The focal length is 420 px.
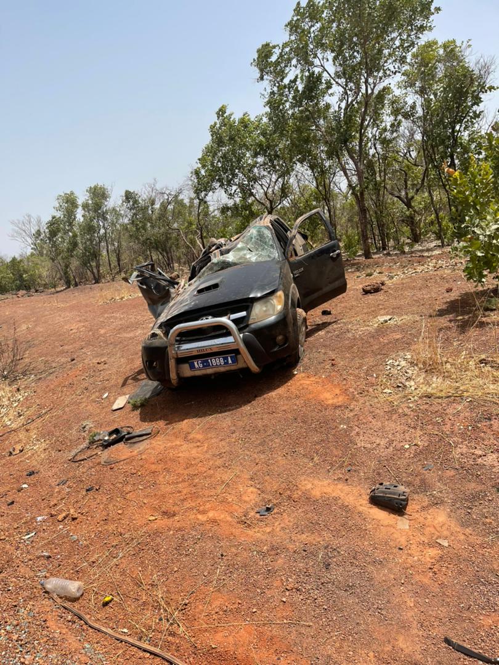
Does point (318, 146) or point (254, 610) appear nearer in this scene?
point (254, 610)

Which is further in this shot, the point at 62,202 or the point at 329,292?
the point at 62,202

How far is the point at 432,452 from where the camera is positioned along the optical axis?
124 inches

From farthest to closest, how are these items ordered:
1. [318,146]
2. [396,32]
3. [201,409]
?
[318,146]
[396,32]
[201,409]

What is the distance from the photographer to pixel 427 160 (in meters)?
20.0

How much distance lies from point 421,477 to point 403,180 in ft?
80.9

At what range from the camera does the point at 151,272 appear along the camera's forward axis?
22.9 feet

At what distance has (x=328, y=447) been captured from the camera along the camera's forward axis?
3.51 metres

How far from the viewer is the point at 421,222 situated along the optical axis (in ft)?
84.7

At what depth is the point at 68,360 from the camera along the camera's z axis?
8.88m

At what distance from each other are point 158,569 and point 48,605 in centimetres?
64

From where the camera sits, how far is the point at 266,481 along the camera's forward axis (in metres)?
3.27

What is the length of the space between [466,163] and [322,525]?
17.3 meters

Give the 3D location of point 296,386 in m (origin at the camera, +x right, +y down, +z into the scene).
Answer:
(0.52, 0.60, 4.70)

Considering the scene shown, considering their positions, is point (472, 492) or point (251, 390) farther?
point (251, 390)

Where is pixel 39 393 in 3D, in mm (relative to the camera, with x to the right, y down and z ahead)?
(-3589, 1035, 7176)

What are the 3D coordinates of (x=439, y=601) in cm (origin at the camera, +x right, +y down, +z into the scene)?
(95, 134, 210)

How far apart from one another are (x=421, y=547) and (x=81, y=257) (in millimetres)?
41937

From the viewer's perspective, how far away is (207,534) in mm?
2814

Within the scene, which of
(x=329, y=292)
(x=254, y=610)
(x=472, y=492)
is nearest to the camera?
(x=254, y=610)

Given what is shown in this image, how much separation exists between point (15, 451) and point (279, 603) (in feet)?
13.4

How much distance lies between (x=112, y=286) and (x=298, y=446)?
86.7 feet

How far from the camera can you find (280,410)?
425 centimetres
